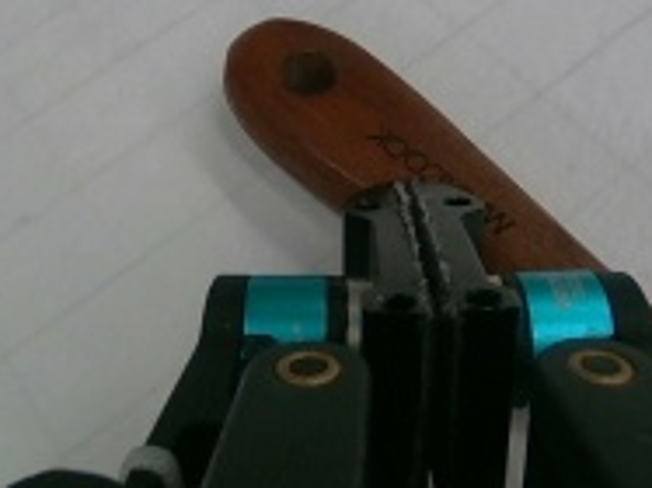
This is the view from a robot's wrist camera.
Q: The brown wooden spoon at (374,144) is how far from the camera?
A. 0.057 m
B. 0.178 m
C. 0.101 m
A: C.
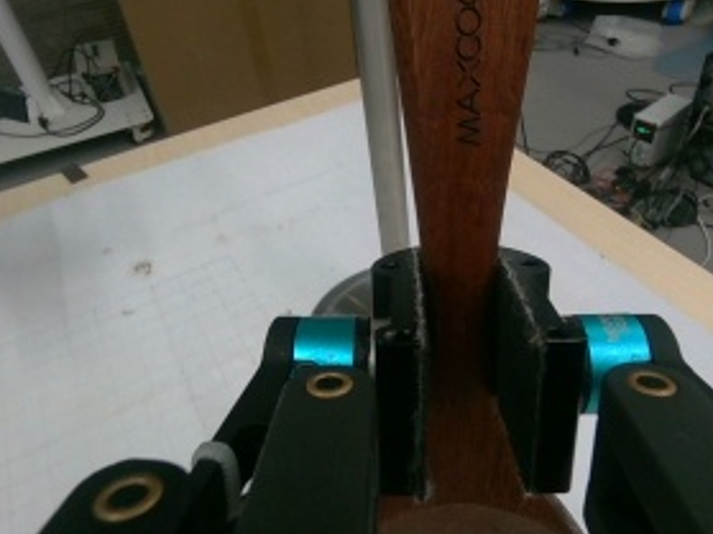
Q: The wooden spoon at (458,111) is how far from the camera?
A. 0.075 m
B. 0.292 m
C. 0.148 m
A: A.
